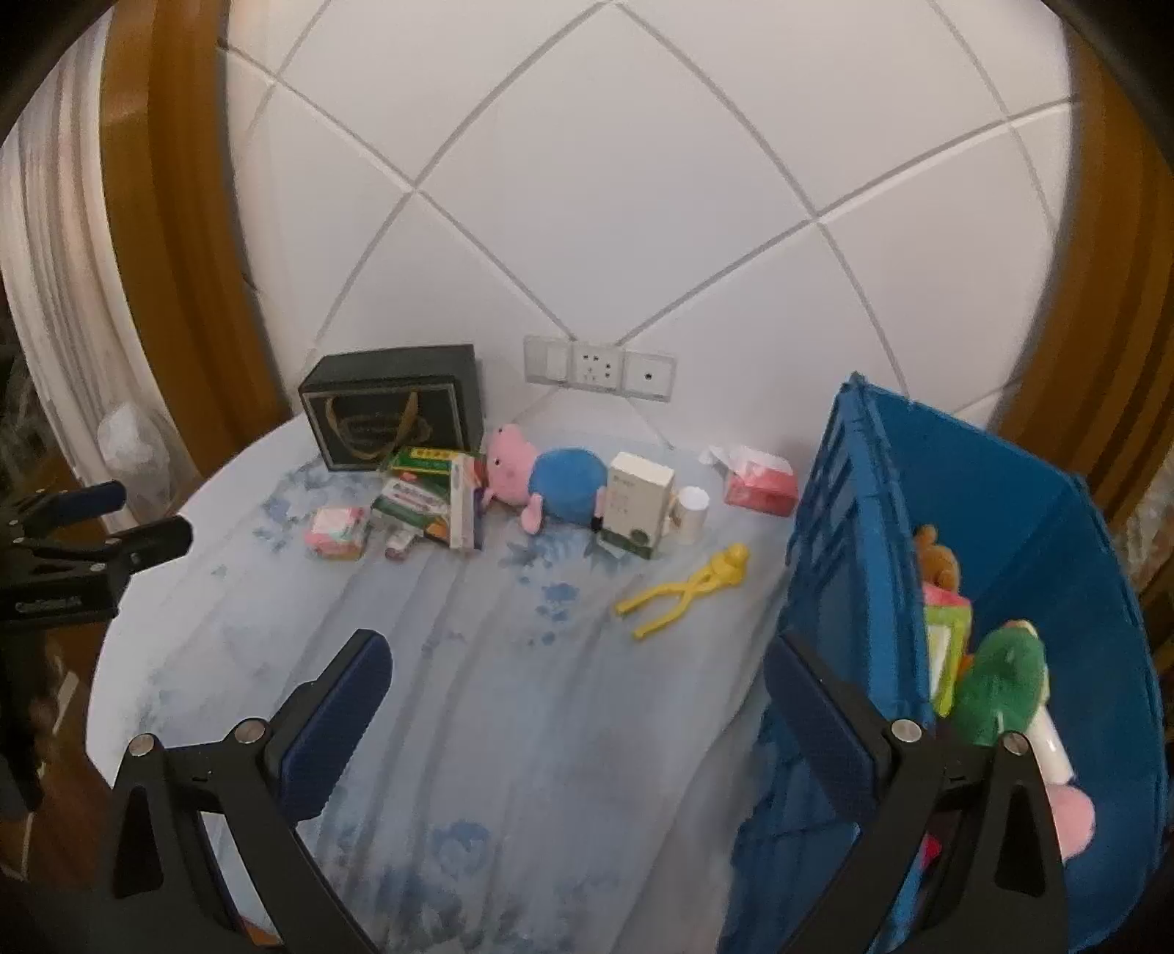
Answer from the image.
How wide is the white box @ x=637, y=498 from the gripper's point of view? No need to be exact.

8 cm.

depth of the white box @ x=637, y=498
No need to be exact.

56 cm.

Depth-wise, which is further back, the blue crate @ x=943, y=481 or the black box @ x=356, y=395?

The black box.

